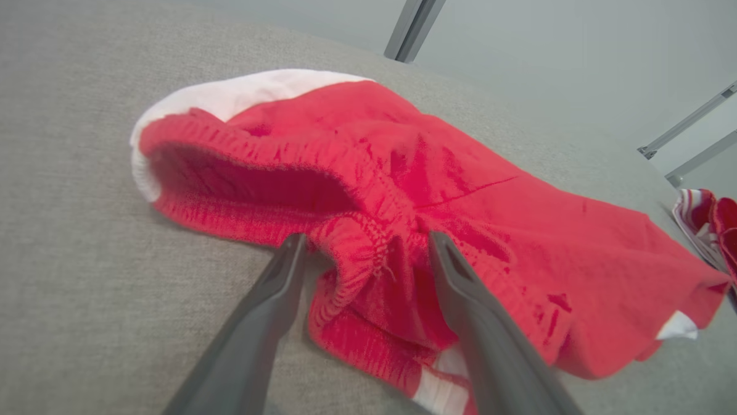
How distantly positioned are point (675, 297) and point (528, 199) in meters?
0.086

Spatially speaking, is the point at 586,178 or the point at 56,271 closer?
the point at 56,271

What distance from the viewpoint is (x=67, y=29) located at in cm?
16.6

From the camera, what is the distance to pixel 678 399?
16.9 centimetres

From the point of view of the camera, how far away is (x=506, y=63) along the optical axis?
0.663 meters

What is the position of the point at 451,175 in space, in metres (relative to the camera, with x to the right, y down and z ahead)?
(0.043, -0.016, 0.158)

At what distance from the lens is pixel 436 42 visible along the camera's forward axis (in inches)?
23.77

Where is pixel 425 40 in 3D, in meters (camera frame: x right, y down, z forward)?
(0.111, -0.327, 0.598)

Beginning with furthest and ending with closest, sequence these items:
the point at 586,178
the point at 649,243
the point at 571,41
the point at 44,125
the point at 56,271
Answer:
the point at 571,41, the point at 586,178, the point at 649,243, the point at 44,125, the point at 56,271

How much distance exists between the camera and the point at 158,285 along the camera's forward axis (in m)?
0.104

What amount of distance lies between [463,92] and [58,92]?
0.307m

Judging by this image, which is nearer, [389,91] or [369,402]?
[369,402]

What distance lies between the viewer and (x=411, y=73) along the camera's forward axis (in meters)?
0.295

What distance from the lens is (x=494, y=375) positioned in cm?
5.9

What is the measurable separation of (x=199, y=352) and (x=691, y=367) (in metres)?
0.300

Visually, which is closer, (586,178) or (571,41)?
(586,178)

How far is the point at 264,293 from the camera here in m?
0.078

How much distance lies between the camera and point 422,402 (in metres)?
0.106

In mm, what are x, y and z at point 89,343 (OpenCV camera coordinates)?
(-85, 41, 88)

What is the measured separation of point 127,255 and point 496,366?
12.2 cm

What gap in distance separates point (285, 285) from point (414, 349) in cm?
6.0

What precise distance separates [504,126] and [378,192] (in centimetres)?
23.9

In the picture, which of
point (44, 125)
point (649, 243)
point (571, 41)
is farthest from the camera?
point (571, 41)
